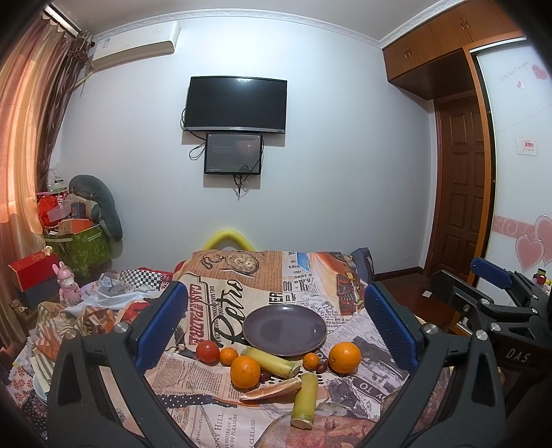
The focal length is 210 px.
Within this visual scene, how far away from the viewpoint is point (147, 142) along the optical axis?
1298 millimetres

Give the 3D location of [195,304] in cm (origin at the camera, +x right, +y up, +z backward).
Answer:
(-21.4, -21.9, -50.7)

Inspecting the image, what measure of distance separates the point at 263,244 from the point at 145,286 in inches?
38.58

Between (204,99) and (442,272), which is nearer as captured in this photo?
(442,272)

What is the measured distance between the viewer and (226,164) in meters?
1.385

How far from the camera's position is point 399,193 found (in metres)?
1.817

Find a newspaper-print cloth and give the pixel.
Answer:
[220,424]

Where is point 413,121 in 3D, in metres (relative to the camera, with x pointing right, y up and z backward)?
(1.453, 1.064, -1.718)

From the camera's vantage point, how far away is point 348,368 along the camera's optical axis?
1.011ft

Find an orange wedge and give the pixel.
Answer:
(271, 390)

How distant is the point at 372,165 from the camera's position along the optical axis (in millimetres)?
1699

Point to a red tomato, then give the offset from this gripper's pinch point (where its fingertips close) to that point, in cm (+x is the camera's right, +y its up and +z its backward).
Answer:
(207, 351), offset (-13.1, -21.3, -20.6)

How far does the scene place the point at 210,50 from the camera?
123.7cm

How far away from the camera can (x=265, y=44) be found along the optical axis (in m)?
1.307

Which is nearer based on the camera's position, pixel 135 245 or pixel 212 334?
pixel 212 334

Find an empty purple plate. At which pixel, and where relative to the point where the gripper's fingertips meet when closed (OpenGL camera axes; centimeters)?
(284, 329), offset (2.0, -22.1, -32.7)

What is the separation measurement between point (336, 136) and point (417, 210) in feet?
4.012

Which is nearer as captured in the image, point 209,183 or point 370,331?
point 370,331

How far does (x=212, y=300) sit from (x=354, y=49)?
2.305m

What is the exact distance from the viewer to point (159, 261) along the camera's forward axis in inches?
57.94

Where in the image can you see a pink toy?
(69, 286)

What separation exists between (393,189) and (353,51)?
142.2 centimetres
